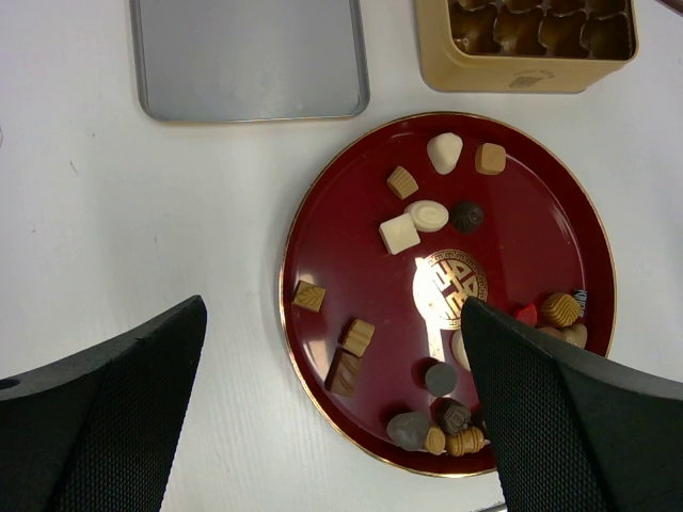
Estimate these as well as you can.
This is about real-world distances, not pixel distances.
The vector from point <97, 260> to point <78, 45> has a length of 16.9 centimetres.
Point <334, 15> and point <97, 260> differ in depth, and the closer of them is point <97, 260>.
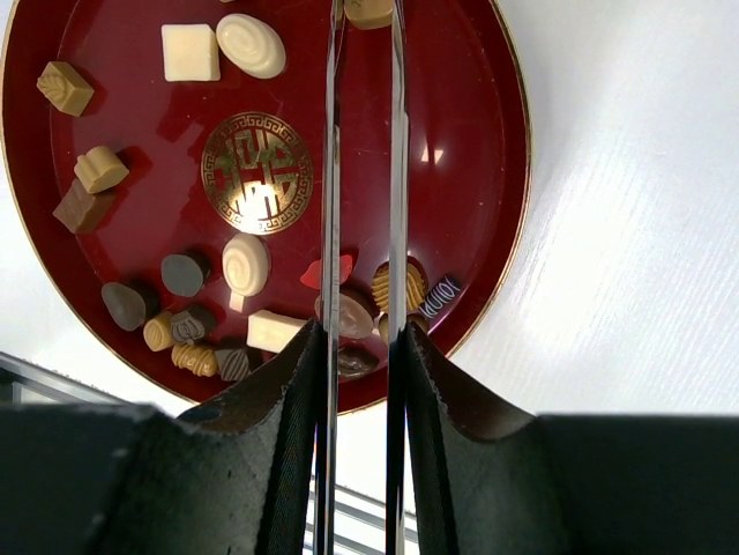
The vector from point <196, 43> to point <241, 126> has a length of 4.6 centimetres.
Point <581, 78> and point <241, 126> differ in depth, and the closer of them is point <581, 78>.
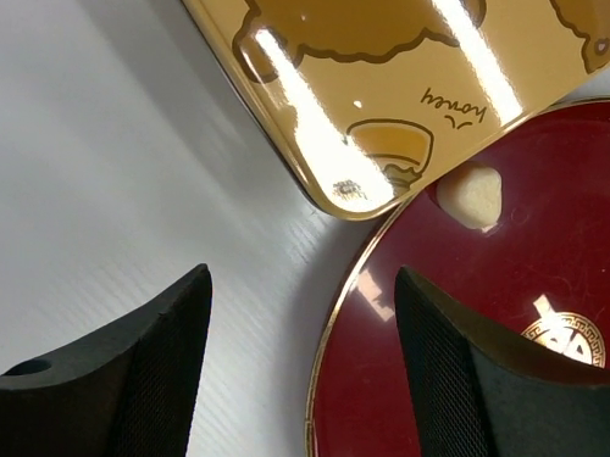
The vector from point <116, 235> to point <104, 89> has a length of 6.0 centimetres.
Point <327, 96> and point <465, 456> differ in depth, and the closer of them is point <465, 456>.
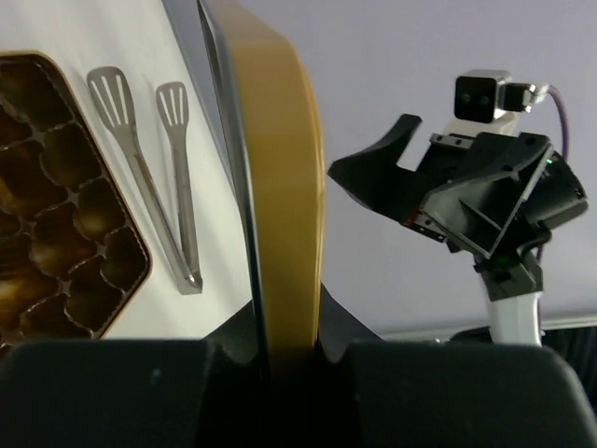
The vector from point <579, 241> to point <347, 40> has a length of 61.6 centimetres.
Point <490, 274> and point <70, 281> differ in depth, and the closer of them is point <70, 281>.
